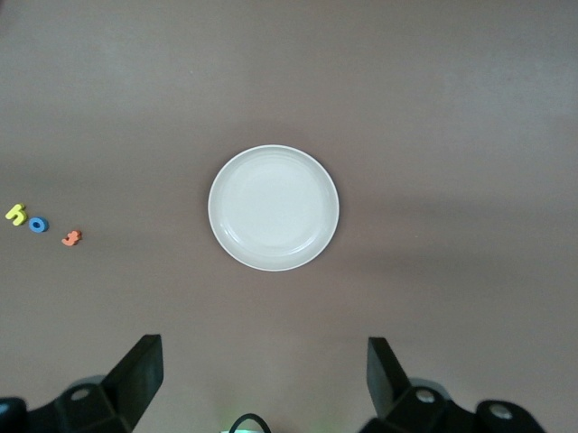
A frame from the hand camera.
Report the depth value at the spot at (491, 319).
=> 23.8in
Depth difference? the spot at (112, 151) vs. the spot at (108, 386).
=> 16.6in
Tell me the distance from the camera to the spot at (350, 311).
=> 23.8in
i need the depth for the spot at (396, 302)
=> 23.6in
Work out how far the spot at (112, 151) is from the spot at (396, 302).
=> 20.6in
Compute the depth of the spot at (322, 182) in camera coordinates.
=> 20.8in
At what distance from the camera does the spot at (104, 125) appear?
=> 20.6in
